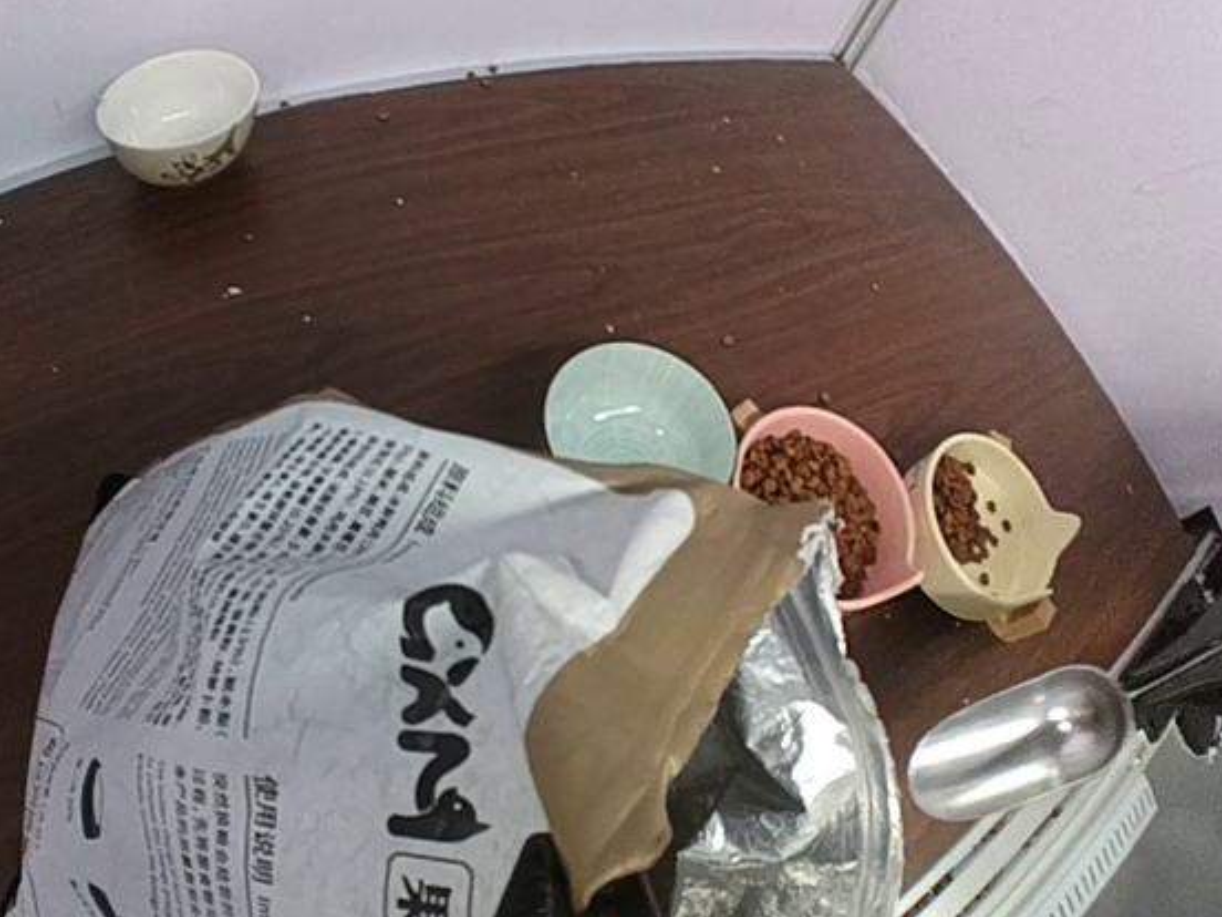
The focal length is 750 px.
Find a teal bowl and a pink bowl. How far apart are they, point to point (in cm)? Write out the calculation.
Teal bowl: at (625, 404), depth: about 43.2 cm
Pink bowl: at (895, 574), depth: about 41.0 cm
Difference in the image plane: about 18.9 cm
Depth difference = 43.2 - 41.0 = 2.2 cm
Total distance = sqrt(difference in the image plane^2 + depth difference^2) = sqrt(18.9^2 + 2.2^2) = 19.0 cm
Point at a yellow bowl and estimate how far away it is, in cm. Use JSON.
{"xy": [1028, 526], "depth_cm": 47.9}
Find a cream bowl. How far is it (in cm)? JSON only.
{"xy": [178, 116], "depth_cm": 45.5}
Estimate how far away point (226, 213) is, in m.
0.465
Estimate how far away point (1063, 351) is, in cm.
64.9
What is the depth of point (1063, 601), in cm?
50.5
